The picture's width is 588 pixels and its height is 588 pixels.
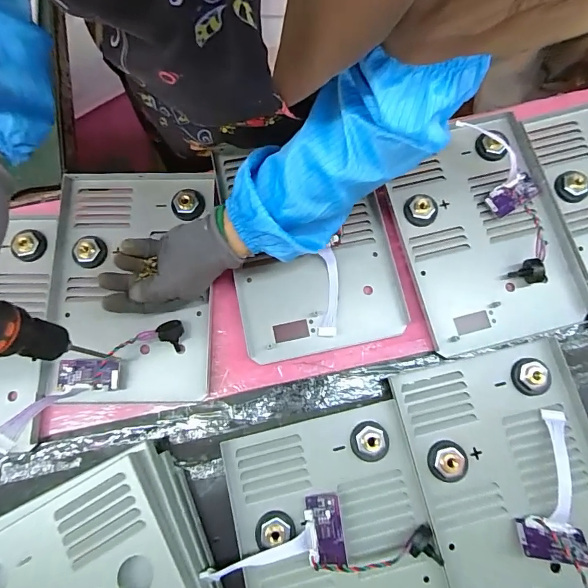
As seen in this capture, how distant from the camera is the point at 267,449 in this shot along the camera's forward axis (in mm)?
397

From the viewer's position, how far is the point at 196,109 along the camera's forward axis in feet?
1.054

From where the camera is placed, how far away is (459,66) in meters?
0.251

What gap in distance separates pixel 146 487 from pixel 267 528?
11.9 centimetres

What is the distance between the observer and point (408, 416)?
403 millimetres

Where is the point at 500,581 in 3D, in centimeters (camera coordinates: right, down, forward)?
(19.6, 27.3, 37.3)

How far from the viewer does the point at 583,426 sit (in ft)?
1.307

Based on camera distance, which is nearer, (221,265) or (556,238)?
(221,265)

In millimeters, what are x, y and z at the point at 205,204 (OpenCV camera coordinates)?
(-105, -106, 468)

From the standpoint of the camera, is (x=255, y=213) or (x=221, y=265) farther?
(x=221, y=265)

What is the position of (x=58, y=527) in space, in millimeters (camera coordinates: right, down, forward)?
(-204, 203, 341)

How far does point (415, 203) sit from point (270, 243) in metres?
0.197

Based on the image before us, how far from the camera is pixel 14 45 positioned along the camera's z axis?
11.33 inches

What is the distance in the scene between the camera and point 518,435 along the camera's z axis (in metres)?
0.399

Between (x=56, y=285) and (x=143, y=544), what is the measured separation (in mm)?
285

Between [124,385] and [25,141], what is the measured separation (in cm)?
25.1

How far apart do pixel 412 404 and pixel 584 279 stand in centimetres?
24.1

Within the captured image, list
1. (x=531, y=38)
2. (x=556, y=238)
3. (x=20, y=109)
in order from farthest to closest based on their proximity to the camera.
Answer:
(x=556, y=238), (x=20, y=109), (x=531, y=38)

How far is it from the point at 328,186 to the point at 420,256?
17.8 cm

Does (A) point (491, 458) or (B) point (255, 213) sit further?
(A) point (491, 458)

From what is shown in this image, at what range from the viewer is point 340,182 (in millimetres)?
321

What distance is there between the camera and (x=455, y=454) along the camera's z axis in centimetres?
38.7

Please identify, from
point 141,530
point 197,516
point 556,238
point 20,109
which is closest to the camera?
point 20,109
